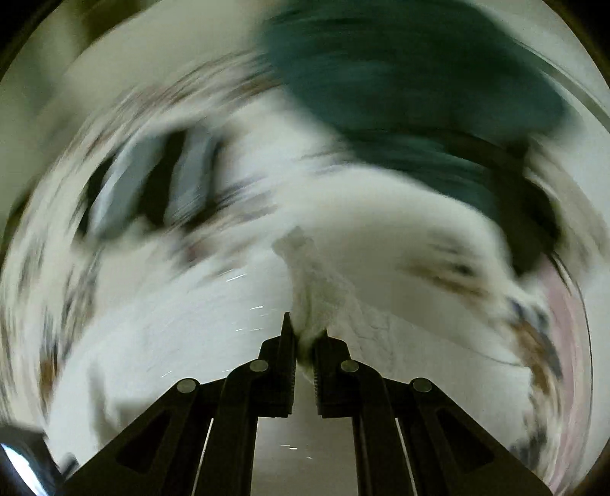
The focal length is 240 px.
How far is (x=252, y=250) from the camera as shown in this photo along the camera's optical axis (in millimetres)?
189

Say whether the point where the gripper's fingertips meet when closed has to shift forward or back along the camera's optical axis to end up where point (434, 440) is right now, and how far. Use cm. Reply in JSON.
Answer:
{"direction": "back", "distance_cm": 8.8}

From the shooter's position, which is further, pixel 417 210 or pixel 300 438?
pixel 417 210

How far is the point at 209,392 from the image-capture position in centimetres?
6.7

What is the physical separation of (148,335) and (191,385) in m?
0.129

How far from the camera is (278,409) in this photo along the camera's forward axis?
0.217ft

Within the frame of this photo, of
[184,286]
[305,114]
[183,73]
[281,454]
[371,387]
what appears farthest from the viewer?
[183,73]

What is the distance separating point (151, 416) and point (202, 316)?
12.0 centimetres

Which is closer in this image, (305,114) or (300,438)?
(300,438)

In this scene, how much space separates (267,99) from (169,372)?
368 millimetres

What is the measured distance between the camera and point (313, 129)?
0.258 metres

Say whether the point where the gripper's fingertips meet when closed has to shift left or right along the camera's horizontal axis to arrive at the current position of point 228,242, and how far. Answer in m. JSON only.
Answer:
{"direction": "left", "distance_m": 0.063}

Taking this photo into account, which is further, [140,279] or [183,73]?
[183,73]

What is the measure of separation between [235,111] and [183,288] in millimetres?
267

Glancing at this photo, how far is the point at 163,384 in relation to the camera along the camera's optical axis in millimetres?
140

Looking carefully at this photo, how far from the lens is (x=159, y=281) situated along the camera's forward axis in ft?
0.591

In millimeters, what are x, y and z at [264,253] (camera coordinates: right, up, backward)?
(-29, 5, -188)

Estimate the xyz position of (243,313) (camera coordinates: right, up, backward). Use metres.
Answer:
(-0.042, -0.039, -0.166)

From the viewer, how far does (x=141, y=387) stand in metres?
0.137

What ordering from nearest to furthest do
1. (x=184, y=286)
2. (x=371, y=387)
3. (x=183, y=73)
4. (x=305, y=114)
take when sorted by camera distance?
(x=371, y=387) → (x=184, y=286) → (x=305, y=114) → (x=183, y=73)

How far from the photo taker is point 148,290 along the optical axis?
17.7 centimetres

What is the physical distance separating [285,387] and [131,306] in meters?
0.178

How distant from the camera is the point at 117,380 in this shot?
13.8 centimetres

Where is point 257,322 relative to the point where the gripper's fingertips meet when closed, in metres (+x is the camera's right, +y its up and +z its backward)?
(-0.032, -0.008, -0.034)

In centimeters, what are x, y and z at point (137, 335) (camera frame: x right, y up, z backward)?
(-13.9, -6.4, -15.8)

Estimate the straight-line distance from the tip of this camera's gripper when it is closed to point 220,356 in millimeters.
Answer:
70

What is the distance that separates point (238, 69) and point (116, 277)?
476 millimetres
